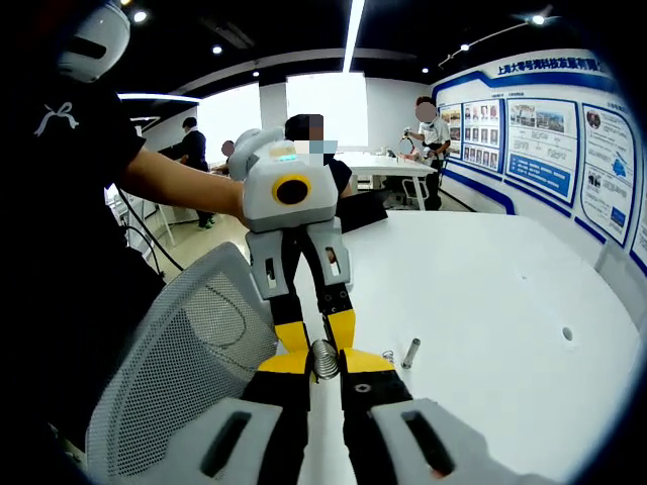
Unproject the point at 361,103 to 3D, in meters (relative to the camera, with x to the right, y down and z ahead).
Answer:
(0.719, -3.101, 3.705)

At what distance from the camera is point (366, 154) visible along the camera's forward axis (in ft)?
12.45

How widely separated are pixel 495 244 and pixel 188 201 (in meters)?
0.81

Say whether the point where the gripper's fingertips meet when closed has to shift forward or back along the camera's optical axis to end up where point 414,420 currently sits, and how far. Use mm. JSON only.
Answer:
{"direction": "back", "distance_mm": 81}

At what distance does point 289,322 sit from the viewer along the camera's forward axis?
146mm

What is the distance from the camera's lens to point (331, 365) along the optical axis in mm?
113

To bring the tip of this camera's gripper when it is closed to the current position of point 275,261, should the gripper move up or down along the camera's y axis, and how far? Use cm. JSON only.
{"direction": "up", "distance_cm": 5.3}

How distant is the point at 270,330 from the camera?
13.76 inches

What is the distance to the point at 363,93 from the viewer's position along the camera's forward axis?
3.58 m

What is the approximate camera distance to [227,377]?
0.24 metres

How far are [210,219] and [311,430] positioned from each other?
3436 mm

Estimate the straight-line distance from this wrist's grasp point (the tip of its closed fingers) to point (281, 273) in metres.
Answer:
0.07

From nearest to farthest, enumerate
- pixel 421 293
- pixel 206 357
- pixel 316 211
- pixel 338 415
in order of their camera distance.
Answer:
1. pixel 316 211
2. pixel 338 415
3. pixel 206 357
4. pixel 421 293

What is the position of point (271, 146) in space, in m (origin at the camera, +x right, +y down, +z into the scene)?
(-0.045, -0.083, 0.152)

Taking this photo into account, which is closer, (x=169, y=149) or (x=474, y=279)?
(x=474, y=279)

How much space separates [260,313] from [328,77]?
489.4 centimetres

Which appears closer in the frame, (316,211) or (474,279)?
(316,211)

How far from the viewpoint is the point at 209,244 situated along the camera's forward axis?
2.46 metres

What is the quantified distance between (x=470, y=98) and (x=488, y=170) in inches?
49.78

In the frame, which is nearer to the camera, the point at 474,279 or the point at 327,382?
the point at 327,382

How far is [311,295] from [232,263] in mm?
172

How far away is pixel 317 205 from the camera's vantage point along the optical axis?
0.17 metres

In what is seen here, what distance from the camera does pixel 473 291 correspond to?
0.38 metres

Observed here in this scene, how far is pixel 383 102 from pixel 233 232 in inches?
155.22

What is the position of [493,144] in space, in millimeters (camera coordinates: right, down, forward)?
(2307, -1459, 2011)

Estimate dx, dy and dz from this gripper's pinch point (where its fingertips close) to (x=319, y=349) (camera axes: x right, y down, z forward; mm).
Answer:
(-9, 2, 2)

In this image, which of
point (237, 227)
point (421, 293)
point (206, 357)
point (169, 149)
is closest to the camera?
point (206, 357)
